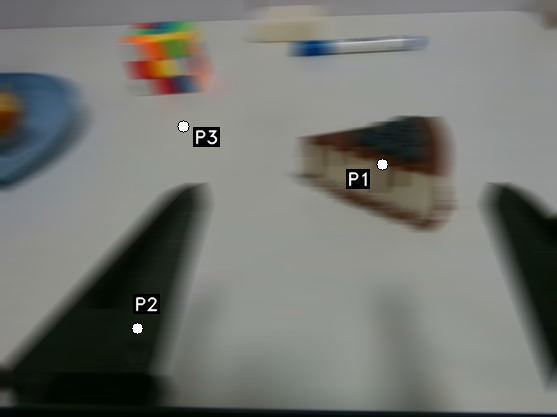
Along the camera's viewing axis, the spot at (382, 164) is 22.7 centimetres out.
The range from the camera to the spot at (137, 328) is 7.8 centimetres.
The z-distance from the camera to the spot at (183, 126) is 36.2 centimetres.
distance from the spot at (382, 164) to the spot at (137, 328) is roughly 18.3 centimetres
